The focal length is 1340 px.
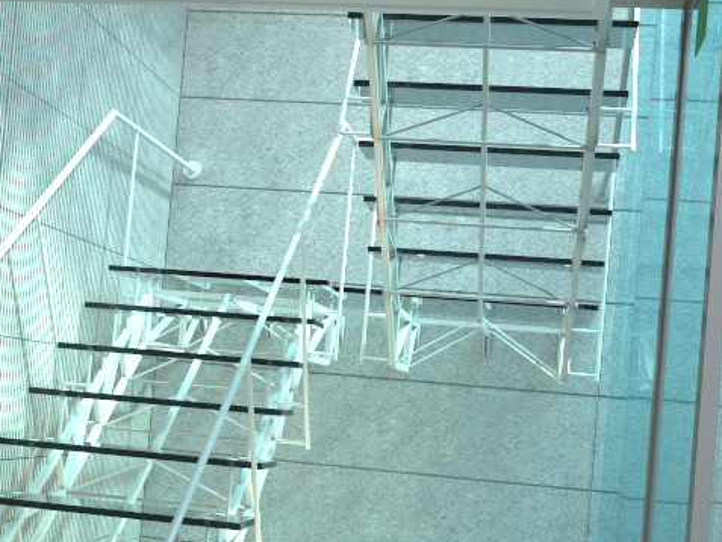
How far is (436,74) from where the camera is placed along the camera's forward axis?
19.8 feet

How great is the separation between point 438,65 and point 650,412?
3154 mm

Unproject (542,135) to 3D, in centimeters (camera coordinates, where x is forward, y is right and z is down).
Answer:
(595, 79, -59)

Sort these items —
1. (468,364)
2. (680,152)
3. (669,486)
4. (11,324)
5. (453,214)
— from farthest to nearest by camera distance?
1. (468,364)
2. (453,214)
3. (11,324)
4. (680,152)
5. (669,486)

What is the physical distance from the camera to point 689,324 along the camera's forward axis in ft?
8.09

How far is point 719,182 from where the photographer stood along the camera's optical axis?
2194 millimetres

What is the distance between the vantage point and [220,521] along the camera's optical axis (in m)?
3.65

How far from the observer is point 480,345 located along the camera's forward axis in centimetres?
589

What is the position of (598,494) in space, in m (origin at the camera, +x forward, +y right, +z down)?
(5.00, 0.88, 0.83)

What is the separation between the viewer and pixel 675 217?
290 cm

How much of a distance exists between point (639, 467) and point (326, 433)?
9.02 feet

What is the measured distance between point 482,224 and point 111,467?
208 centimetres

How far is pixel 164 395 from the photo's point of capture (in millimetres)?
6037

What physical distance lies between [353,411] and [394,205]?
60.1 inches

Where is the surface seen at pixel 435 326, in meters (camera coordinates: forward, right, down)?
(5.92, 0.32, 0.24)

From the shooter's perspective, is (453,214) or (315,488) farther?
(315,488)

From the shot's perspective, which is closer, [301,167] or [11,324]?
[11,324]

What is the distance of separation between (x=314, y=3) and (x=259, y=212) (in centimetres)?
300

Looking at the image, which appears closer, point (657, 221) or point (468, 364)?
point (657, 221)

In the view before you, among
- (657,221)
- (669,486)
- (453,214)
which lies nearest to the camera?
(669,486)

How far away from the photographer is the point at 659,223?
3352 mm

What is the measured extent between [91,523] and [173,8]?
230cm

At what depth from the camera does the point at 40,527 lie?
413cm
